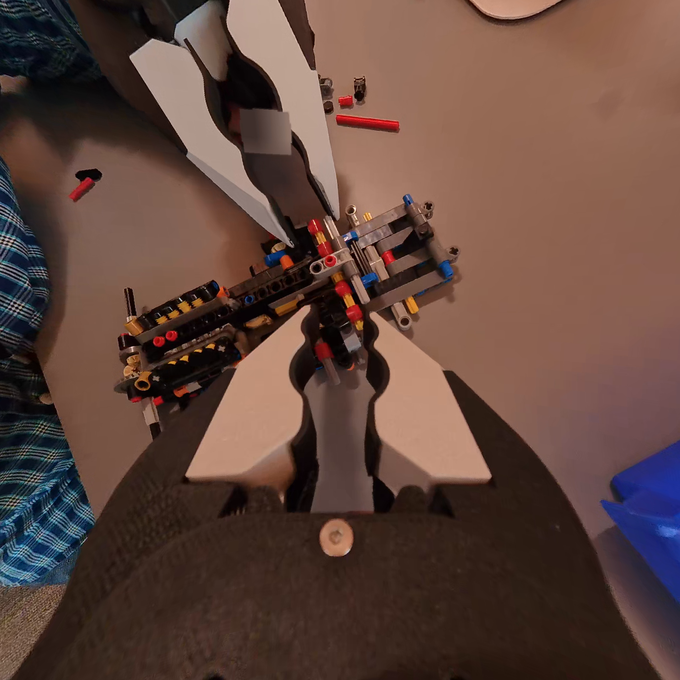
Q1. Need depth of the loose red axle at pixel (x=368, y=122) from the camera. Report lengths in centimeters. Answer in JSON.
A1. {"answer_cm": 20.4}

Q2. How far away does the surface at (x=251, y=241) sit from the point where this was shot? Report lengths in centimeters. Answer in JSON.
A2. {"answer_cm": 20.4}

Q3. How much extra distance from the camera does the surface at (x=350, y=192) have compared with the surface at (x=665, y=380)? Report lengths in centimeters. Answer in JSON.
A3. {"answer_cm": 6.0}

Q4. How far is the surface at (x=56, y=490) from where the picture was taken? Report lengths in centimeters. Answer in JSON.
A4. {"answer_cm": 28.9}

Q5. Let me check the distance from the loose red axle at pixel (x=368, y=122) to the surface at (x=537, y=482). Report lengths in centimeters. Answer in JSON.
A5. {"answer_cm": 23.5}

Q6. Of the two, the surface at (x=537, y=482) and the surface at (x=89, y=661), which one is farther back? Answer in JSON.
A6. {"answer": "surface at (x=537, y=482)"}

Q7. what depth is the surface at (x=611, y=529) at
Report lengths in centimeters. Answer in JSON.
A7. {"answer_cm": 12.9}

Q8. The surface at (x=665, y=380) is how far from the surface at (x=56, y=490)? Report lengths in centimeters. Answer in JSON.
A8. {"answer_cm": 48.7}

